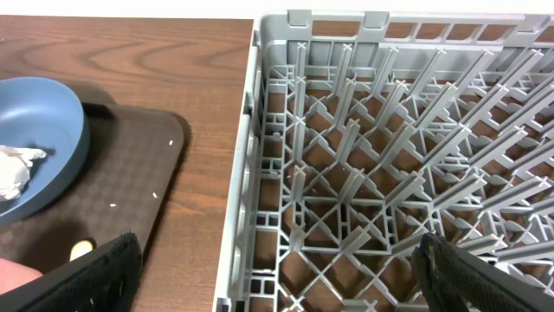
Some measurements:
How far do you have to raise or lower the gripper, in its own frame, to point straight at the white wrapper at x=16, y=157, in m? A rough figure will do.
down: 0.07 m
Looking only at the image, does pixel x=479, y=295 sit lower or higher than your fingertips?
lower
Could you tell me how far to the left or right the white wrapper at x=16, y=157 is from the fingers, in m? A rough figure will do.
left: 0.31 m
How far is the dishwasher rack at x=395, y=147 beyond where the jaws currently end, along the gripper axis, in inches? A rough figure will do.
around 8 in
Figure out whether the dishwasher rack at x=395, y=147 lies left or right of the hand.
right
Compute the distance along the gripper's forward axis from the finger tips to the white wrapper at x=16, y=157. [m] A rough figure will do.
around 0.22 m
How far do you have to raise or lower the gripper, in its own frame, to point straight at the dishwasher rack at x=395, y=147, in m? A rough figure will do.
down: 0.05 m
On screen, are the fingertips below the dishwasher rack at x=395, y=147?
yes
